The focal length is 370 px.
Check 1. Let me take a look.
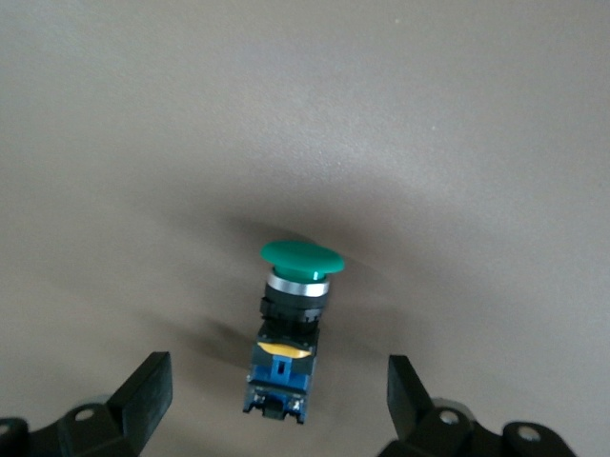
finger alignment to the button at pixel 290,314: 4 mm right and 22 mm up
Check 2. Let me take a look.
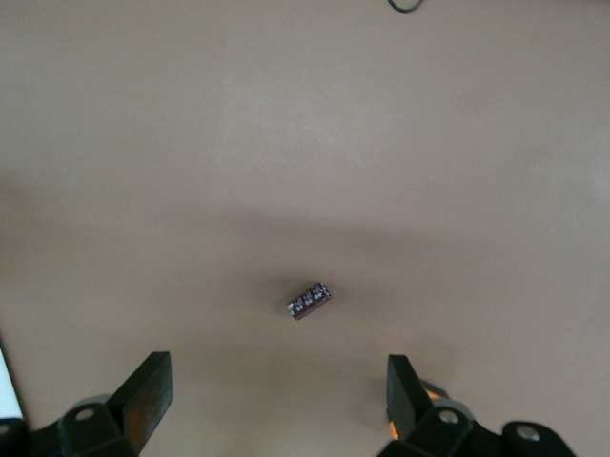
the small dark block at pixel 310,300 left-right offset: 18 mm right
